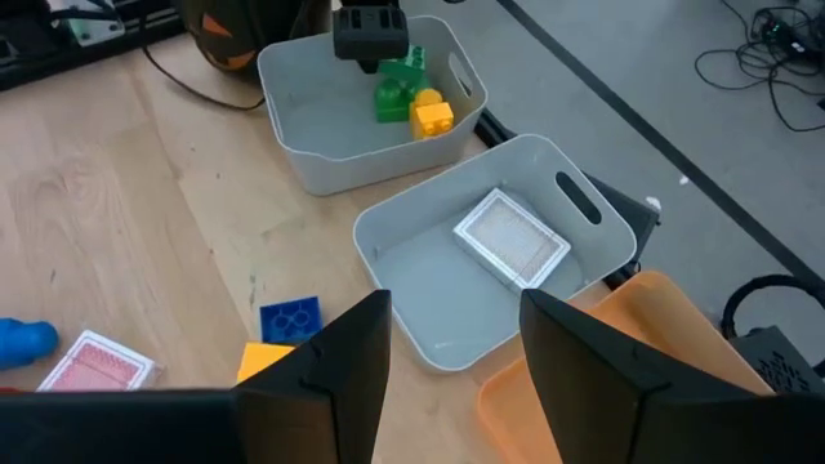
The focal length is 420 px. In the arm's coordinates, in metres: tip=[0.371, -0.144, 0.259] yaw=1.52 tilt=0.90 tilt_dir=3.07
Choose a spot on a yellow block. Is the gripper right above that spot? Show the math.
Yellow block: at (431, 117)
Spot straight below the gripper: (419, 423)
Offset right in the image ≈ 0.007 m
Offset up in the image ≈ 0.251 m
Image right, in the arm's axes = (cos(yaw), sin(yaw)) = (cos(1.52), sin(1.52)) = (0.051, 0.999)
Image up, in the arm's axes = (-sin(yaw), cos(yaw)) = (-0.999, 0.051)
Move = offset right · image right + offset up · image up = 0.007 · (0.051, 0.999) + 0.251 · (-0.999, 0.051) = (-0.250, 0.020) m
New position = tip + move = (0.371, -0.144) + (-0.250, 0.020) = (0.121, -0.124) m
Distance to move = √((-0.250)² + 0.020²) = 0.251 m
Lined up (within 0.02 m)? 0.251 ≥ 0.02, so no
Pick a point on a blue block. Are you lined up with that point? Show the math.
Blue block: at (290, 320)
Spot straight below the gripper: (419, 423)
Offset right in the image ≈ -0.107 m
Offset up in the image ≈ 0.074 m
Image right, in the arm's axes = (cos(yaw), sin(yaw)) = (cos(1.52), sin(1.52)) = (0.051, 0.999)
Image up, in the arm's axes = (-sin(yaw), cos(yaw)) = (-0.999, 0.051)
Move = offset right · image right + offset up · image up = -0.107 · (0.051, 0.999) + 0.074 · (-0.999, 0.051) = (-0.079, -0.103) m
New position = tip + move = (0.371, -0.144) + (-0.079, -0.103) = (0.292, -0.247) m
Distance to move = √((-0.079)² + (-0.103)²) = 0.130 m
Lined up (within 0.02 m)? 0.130 ≥ 0.02, so no
